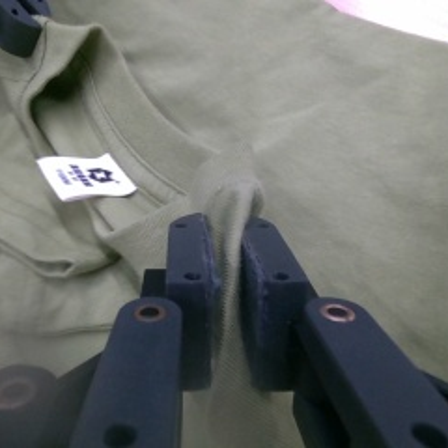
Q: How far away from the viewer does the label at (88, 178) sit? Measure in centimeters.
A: 17.0 centimeters.
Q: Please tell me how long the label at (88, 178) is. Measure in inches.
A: 1.3 inches.
